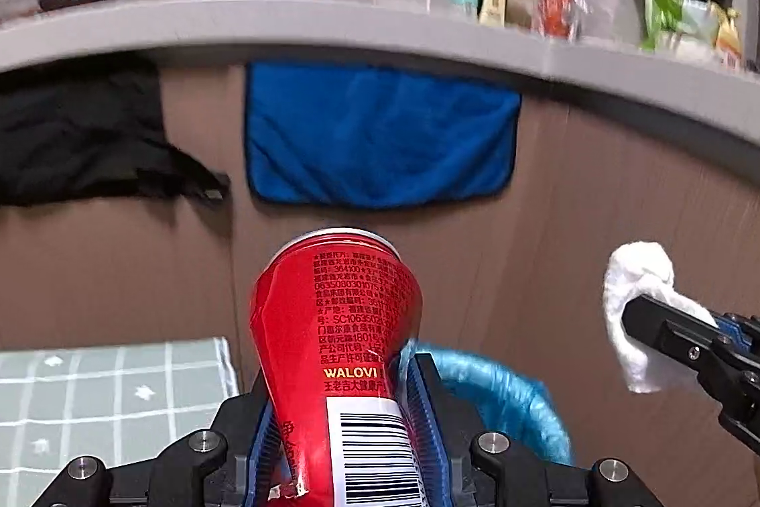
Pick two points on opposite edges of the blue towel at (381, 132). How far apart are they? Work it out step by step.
Physical size ≈ 17.0 cm
Endpoints: (376, 209), (386, 68)
Size in the image = √((386 - 376)² + (209 - 68)²) = 141 px
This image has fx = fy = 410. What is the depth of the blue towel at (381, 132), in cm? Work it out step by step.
Distance = focal length · physical size / size in the image = 410 · 17.0 / 141 = 49.4 cm
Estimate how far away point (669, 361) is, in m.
0.12
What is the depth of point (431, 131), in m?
0.47
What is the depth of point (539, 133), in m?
0.51
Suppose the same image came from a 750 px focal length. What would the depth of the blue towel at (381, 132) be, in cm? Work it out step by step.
Distance = focal length · physical size / size in the image = 750 · 17.0 / 141 = 90.4 cm
